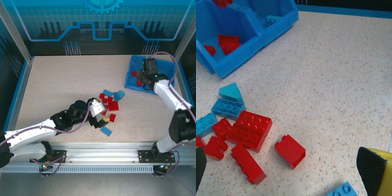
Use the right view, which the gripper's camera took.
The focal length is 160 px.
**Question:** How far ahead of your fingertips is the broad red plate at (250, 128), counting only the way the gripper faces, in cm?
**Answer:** Around 16.4 centimeters to go.

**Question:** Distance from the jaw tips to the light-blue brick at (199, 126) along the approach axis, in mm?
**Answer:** 180 millimeters along the approach axis.

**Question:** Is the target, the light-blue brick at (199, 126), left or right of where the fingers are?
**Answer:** From what I can see, left.

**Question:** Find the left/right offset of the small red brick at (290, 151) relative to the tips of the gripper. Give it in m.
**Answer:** About 0.014 meters right, I think.

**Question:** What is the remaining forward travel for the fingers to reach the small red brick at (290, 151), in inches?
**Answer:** About 4.5 inches.

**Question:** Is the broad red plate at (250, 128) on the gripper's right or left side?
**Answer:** The broad red plate at (250, 128)? left.

